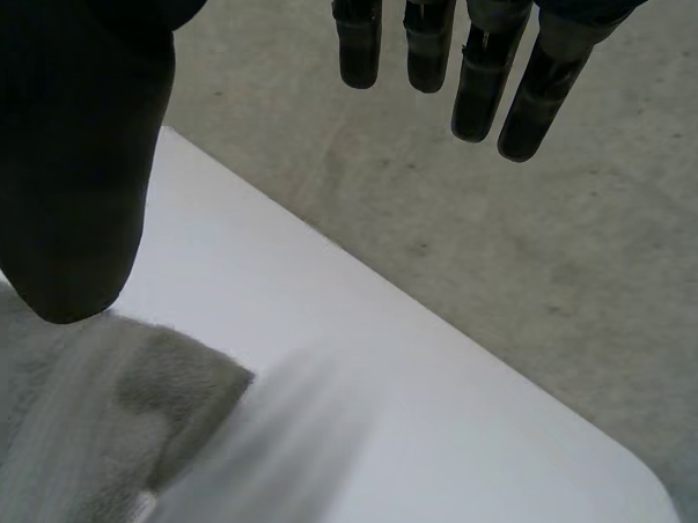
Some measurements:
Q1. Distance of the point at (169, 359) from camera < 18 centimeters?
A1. no

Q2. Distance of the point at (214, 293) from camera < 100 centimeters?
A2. yes

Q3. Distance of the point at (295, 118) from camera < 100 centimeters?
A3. yes

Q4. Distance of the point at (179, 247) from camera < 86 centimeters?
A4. yes

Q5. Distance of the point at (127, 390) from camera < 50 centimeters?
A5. yes

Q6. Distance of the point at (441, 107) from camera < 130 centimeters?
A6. yes

